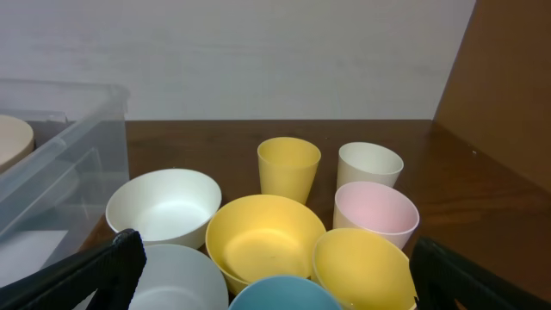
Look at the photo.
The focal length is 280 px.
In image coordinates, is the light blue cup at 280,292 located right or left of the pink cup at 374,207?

left

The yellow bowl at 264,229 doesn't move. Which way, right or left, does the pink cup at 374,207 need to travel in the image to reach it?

left

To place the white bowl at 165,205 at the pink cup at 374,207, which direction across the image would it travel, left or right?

right

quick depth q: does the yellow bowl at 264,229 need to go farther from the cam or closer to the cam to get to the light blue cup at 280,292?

closer

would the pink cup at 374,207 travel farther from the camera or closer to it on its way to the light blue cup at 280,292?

closer

